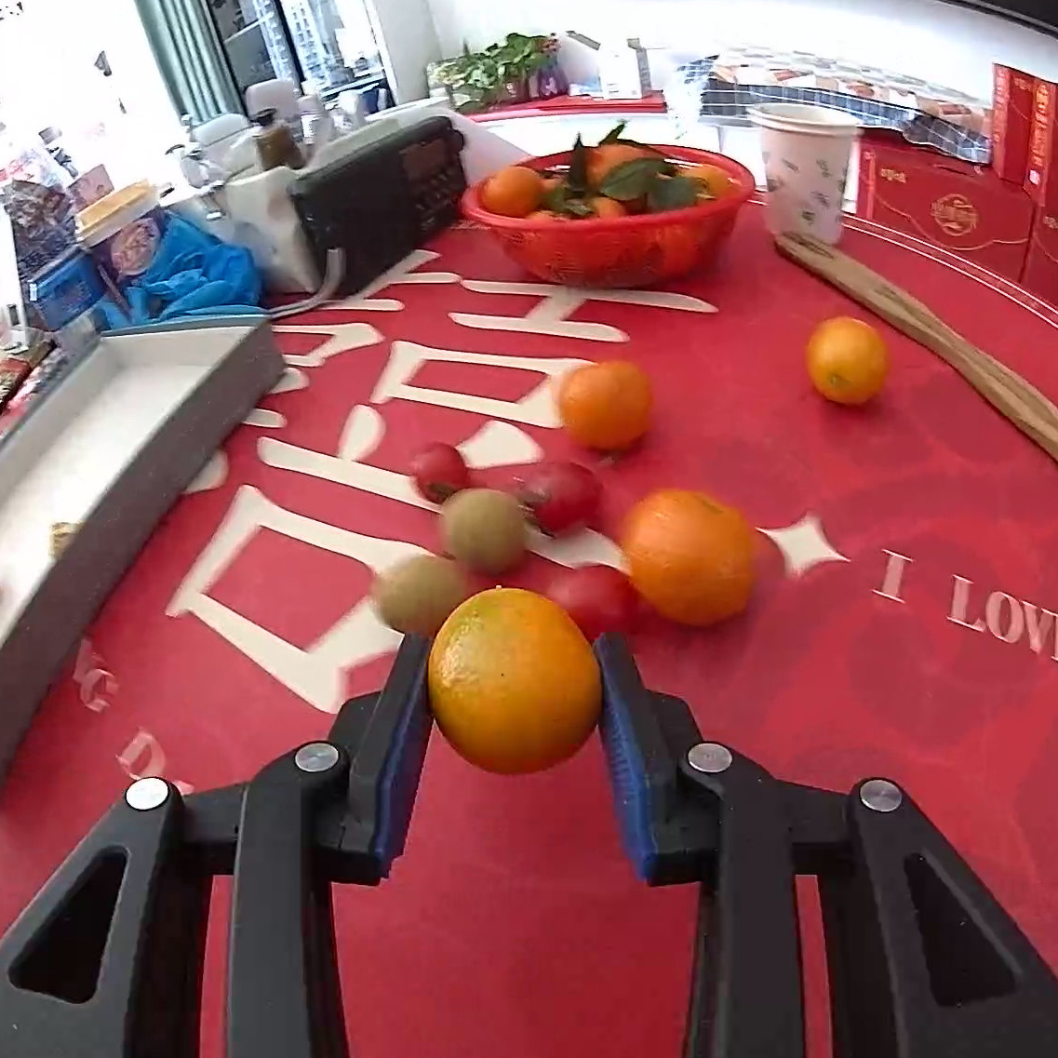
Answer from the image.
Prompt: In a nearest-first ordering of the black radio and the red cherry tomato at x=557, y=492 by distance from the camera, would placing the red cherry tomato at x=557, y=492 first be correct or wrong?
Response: correct

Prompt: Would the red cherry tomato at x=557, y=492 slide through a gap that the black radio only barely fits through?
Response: yes

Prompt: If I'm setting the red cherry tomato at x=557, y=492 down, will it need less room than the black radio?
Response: yes

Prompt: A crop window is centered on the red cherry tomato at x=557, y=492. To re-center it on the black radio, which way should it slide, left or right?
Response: left

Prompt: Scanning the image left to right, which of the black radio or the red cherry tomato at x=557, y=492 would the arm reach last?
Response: the red cherry tomato

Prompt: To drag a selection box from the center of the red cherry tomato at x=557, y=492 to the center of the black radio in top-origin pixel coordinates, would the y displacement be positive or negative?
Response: negative

